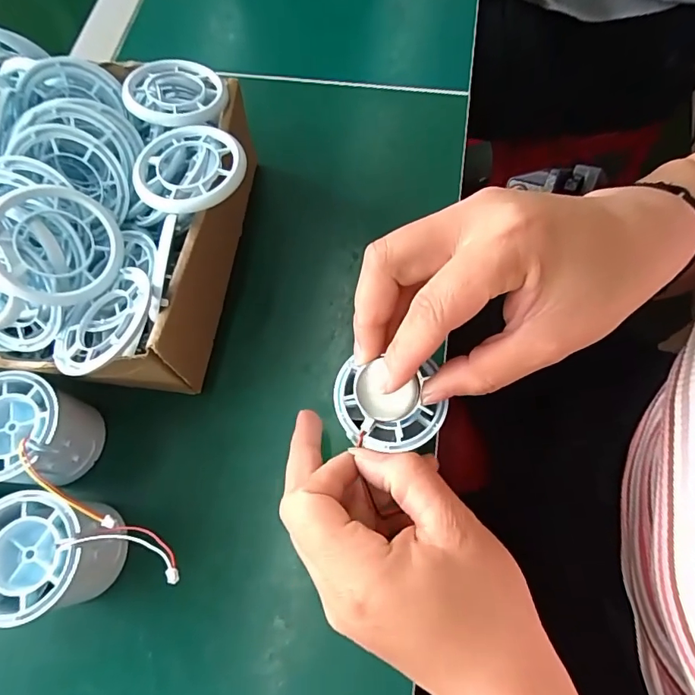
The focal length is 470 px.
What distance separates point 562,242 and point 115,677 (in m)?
0.292

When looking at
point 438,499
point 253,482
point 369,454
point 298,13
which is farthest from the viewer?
point 298,13

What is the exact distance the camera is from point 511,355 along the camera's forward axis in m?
0.198

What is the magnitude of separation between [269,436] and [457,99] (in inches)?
11.57

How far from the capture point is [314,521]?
0.188 m

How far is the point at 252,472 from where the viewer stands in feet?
0.883

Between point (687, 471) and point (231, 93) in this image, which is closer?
point (687, 471)

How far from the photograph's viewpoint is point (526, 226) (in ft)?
0.564

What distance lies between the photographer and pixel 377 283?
0.649 feet

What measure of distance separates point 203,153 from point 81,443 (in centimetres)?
17.3

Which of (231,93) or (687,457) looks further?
(231,93)

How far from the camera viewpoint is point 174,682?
233 millimetres

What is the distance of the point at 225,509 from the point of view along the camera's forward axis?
0.264m

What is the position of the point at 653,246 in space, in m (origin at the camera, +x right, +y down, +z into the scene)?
(0.131, -0.043, 0.200)

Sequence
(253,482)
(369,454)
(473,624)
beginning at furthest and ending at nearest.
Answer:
(253,482) > (369,454) > (473,624)

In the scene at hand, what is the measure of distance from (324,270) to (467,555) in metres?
0.200

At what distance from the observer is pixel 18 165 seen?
228 millimetres

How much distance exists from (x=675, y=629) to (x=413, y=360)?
0.170 m

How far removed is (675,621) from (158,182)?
0.320 metres

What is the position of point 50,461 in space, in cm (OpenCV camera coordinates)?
(-15.2, 5.9, 24.0)

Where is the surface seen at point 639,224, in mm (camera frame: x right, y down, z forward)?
(123, -51, 196)

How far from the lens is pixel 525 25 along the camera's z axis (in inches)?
23.13

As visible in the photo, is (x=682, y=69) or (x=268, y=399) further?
(x=682, y=69)
